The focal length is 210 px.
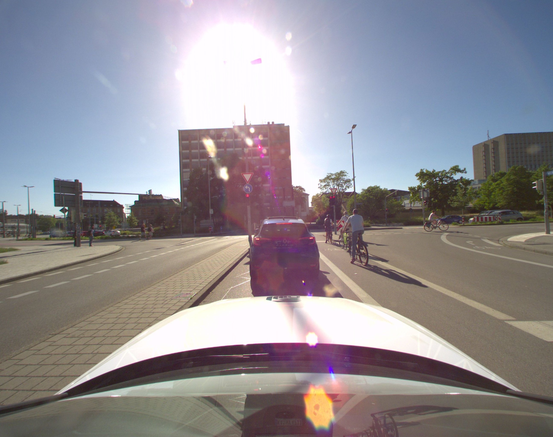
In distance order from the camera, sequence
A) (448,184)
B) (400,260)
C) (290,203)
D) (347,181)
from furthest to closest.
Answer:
1. (347,181)
2. (290,203)
3. (448,184)
4. (400,260)

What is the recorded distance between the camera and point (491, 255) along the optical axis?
25.4ft

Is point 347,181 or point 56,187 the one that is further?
point 347,181

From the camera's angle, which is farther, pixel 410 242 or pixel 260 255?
pixel 410 242

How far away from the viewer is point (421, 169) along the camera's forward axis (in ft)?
150

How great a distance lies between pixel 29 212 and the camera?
57763 mm

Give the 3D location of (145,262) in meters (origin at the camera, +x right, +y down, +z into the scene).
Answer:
(-5.39, 1.79, 8.27)

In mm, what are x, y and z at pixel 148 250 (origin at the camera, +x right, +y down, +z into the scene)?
(-8188, 2040, 12813)

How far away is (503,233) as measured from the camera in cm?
1292

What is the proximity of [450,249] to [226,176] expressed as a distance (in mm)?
48127

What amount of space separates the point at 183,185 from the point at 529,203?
98.5m

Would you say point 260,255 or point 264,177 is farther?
point 264,177

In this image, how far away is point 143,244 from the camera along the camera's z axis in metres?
18.2

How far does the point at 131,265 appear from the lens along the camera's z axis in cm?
784

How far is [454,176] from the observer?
4563 centimetres

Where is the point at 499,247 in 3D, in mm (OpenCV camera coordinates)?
(9696, 1332, 9168)

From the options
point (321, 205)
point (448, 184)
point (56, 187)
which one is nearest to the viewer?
point (56, 187)

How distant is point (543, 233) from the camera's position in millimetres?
11671

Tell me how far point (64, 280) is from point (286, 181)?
7588 cm

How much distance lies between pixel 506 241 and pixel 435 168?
1656 inches

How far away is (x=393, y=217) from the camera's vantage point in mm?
45713

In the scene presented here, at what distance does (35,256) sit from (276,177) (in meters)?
70.5

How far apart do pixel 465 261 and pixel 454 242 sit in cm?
555
